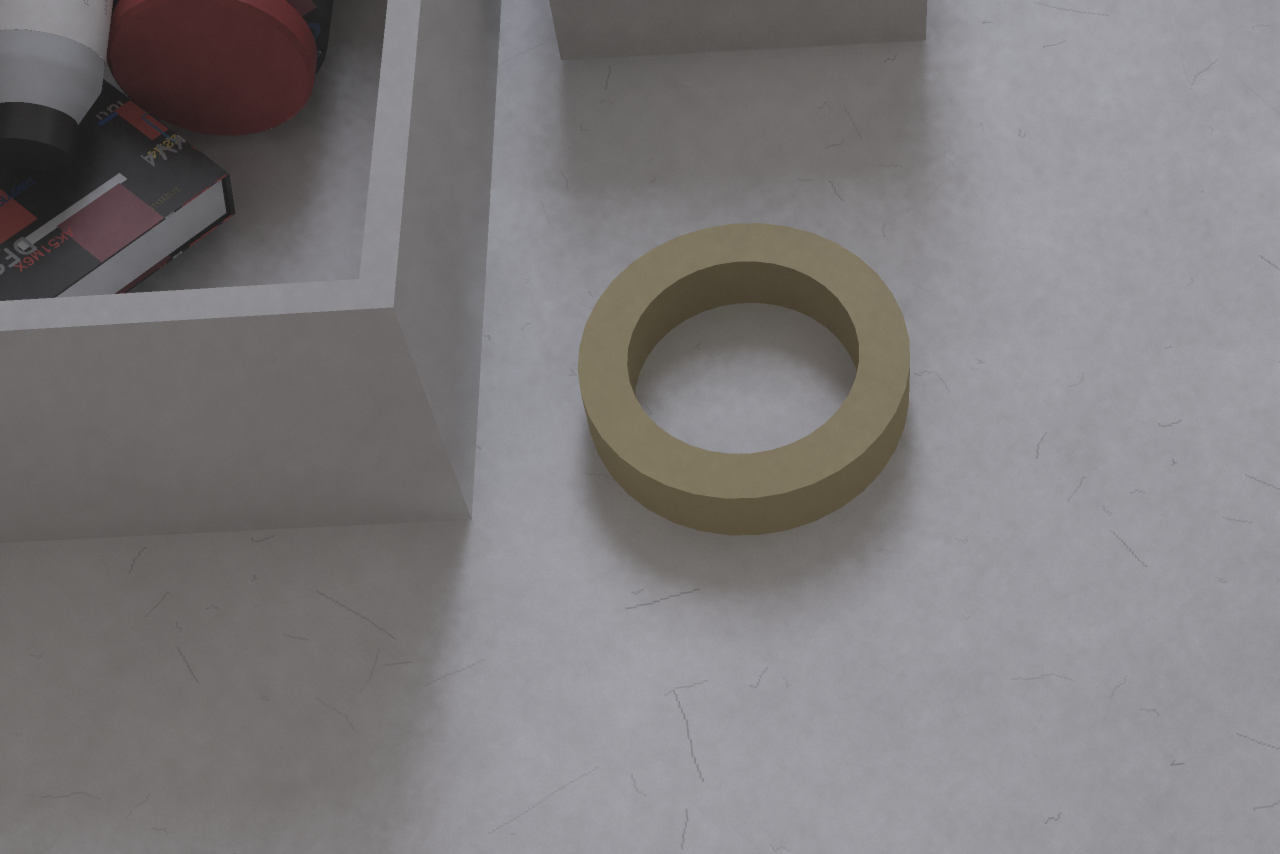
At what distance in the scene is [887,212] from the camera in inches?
26.13

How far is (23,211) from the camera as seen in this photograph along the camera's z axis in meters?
0.65

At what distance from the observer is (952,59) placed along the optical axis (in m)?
0.70

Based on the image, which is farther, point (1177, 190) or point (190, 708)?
point (1177, 190)

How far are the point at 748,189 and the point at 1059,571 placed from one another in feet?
0.61

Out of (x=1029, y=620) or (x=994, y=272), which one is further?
(x=994, y=272)

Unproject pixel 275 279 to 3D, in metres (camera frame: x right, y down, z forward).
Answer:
(-0.132, -0.053, 0.673)

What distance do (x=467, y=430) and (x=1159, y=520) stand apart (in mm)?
224

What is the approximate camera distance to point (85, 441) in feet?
1.88

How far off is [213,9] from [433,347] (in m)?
0.17

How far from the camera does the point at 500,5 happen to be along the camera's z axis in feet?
2.42

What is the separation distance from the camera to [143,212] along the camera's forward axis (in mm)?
650

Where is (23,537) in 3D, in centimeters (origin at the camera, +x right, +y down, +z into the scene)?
(-20.7, 3.7, 62.5)

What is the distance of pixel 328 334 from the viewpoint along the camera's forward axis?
52.4 centimetres

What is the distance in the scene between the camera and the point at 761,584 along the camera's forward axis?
1.937 feet

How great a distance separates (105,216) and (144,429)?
114mm

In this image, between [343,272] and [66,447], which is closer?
[66,447]

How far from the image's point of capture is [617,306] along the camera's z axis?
624 millimetres

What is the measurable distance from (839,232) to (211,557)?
0.24 meters

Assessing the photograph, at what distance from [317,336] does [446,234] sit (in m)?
0.09

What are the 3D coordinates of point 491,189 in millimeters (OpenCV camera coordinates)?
(-55, -88, 688)
